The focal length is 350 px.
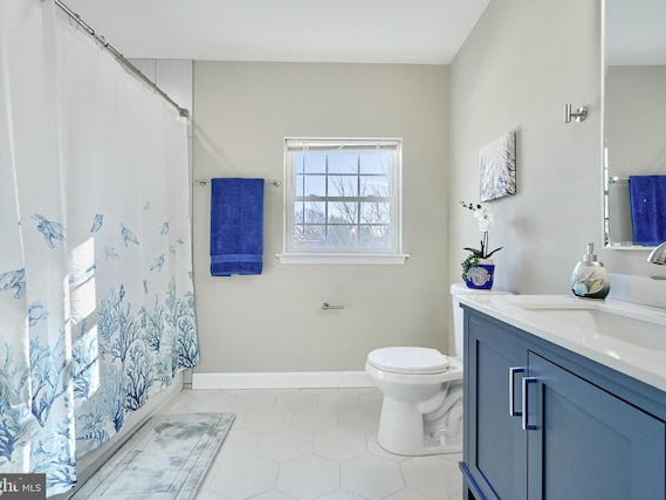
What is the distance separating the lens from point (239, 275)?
2454mm

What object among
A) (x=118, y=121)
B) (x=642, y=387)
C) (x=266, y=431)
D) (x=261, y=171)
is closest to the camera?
(x=642, y=387)

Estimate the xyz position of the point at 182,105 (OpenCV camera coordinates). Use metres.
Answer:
(-1.05, -1.00, 2.44)

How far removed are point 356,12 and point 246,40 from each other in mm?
733

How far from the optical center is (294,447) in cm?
173

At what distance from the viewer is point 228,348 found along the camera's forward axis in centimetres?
246

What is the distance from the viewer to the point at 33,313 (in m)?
1.12

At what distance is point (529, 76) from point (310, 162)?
1457 mm

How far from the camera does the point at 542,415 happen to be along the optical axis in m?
0.75

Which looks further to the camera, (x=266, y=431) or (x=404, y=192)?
(x=404, y=192)

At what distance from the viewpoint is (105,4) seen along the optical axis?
189 cm

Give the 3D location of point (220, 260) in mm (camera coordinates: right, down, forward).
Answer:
(-763, 72, 2370)

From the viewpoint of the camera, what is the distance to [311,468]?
1564 millimetres

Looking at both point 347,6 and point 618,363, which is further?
point 347,6

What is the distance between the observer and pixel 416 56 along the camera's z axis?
235 centimetres

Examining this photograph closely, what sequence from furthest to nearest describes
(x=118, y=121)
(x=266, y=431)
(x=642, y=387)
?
(x=266, y=431) > (x=118, y=121) > (x=642, y=387)

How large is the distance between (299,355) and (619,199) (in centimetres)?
203

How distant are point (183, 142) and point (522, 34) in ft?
6.59

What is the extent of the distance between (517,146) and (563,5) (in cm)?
53

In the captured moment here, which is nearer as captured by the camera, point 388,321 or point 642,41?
point 642,41

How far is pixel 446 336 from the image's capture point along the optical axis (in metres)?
2.45

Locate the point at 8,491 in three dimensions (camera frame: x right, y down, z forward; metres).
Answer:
(-0.97, 0.72, 1.05)

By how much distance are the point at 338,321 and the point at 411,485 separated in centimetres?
115
